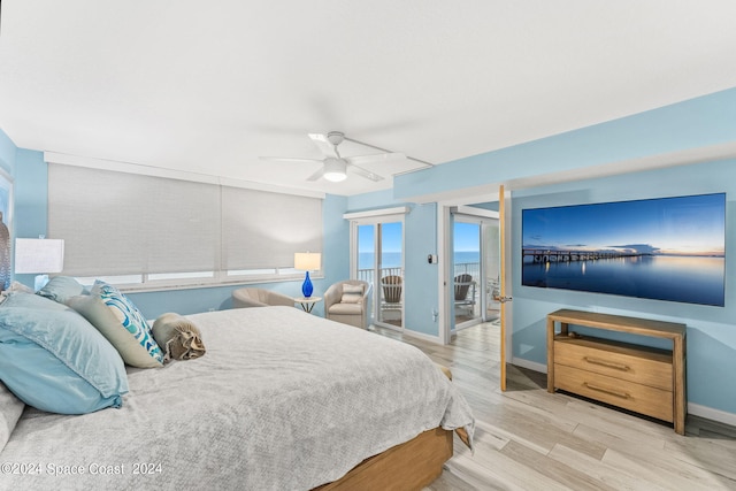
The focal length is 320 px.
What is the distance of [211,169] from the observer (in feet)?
13.4

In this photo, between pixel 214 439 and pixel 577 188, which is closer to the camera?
pixel 214 439

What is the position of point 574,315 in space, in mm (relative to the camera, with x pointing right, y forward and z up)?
(1954, 2992, -664)

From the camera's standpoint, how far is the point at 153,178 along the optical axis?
3.94m

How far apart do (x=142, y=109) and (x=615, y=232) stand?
4.04 metres

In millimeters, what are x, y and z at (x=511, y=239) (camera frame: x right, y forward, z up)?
(1683, 3715, 68)

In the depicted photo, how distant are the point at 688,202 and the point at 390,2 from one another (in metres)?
2.78

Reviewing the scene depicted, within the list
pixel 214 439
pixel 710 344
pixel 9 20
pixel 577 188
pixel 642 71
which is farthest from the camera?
pixel 577 188

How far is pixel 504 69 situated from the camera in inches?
72.4

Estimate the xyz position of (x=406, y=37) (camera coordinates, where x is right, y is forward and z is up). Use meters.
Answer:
(0.19, 1.57, 1.04)

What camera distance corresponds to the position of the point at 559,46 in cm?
163

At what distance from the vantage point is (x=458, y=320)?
5.49 meters

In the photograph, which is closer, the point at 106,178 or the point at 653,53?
the point at 653,53

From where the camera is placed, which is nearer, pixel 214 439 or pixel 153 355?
pixel 214 439

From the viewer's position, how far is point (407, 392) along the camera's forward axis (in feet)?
5.66

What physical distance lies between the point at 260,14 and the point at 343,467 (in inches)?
81.6

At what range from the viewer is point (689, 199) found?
8.18 feet

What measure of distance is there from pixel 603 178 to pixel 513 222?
94cm

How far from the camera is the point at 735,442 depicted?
2.22 metres

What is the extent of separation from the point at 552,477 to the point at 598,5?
98.2 inches

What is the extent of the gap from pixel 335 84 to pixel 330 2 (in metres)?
0.64

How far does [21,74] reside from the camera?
186 cm

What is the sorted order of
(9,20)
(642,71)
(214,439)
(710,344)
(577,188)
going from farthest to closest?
(577,188) > (710,344) > (642,71) > (9,20) > (214,439)
